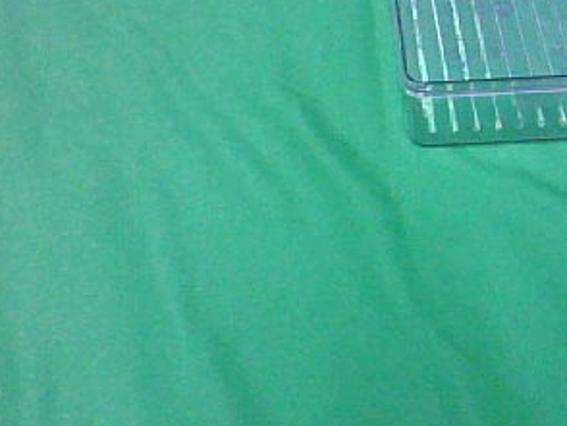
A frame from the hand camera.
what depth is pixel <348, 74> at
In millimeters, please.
490 mm.
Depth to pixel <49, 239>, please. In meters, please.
0.442 m.
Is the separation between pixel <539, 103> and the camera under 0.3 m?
No.
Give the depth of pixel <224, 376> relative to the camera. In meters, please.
0.398 m.
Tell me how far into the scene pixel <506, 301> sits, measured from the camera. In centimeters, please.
40.8 cm.
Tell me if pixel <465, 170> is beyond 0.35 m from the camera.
Yes.
